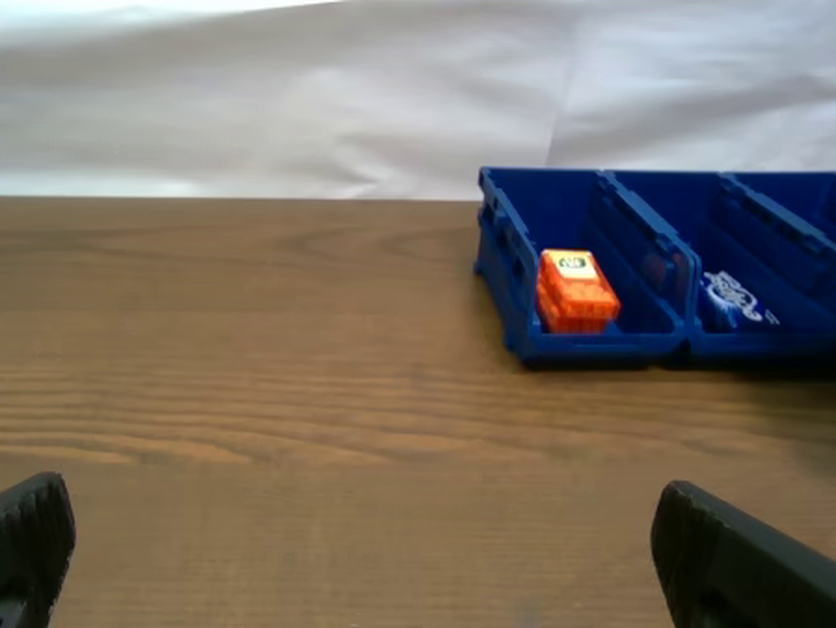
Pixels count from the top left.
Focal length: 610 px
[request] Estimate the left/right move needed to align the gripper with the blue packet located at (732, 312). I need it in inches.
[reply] 9.1 right
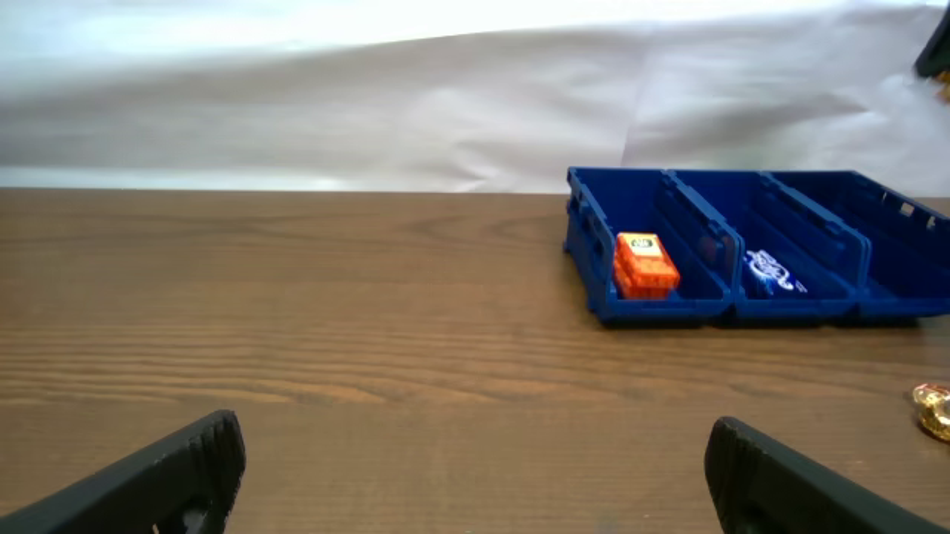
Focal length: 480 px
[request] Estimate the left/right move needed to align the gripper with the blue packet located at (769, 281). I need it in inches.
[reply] 9.1 right
